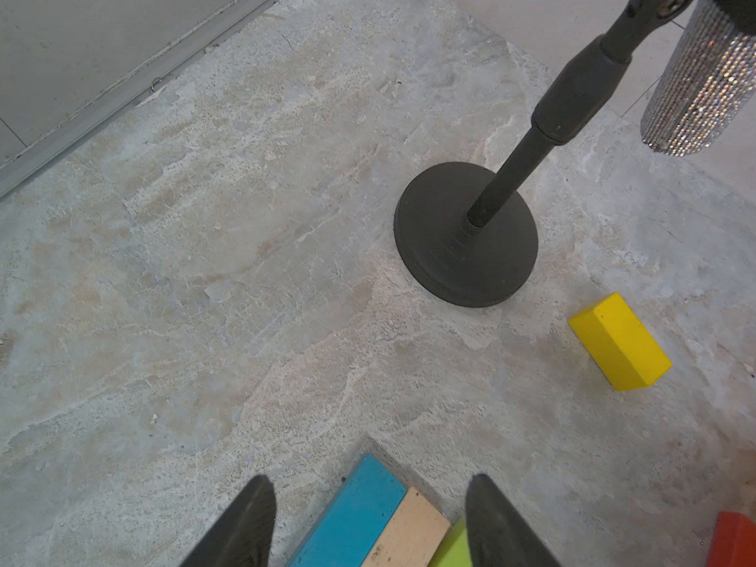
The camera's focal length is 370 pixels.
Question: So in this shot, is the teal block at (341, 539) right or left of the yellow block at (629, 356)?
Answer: left

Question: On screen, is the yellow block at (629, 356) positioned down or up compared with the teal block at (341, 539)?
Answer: up

